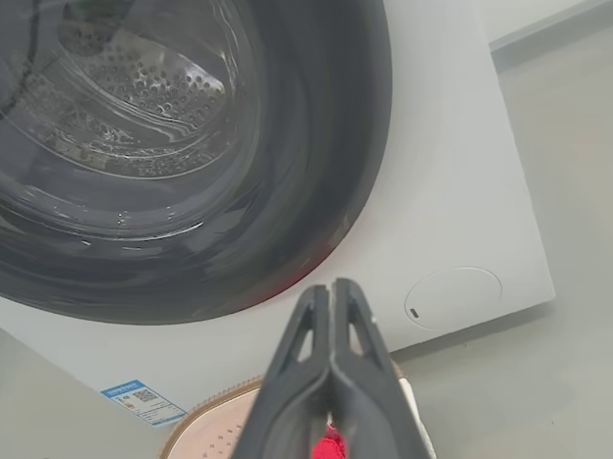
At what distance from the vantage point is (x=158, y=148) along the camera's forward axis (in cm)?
46.8

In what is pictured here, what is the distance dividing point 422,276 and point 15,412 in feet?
2.78

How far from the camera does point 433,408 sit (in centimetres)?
55.3

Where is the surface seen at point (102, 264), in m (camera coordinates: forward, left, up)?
(0.491, 0.205, -0.036)

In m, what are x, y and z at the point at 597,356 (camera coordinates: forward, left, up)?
(0.487, -0.306, -0.134)

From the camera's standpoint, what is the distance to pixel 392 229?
47.0 cm

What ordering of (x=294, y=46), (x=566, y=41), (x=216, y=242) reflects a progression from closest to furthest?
1. (x=294, y=46)
2. (x=216, y=242)
3. (x=566, y=41)

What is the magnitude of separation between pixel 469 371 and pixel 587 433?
0.461 feet

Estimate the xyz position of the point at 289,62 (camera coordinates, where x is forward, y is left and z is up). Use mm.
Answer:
(342, 12, 116)

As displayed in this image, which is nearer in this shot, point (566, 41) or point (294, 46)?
point (294, 46)

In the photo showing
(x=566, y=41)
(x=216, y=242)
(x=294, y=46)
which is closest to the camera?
(x=294, y=46)

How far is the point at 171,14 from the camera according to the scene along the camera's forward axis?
393mm

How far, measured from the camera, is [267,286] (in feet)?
1.61

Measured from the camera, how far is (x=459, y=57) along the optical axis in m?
0.36

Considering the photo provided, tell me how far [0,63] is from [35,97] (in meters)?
0.04

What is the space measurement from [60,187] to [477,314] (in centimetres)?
46.8

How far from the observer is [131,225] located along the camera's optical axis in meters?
0.48

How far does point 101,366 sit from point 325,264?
1.023 ft

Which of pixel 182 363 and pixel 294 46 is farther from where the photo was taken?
pixel 182 363

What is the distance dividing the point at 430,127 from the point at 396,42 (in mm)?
78

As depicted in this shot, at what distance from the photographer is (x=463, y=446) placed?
1.680ft

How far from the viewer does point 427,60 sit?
0.36 meters

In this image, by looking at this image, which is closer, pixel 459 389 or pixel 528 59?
pixel 459 389
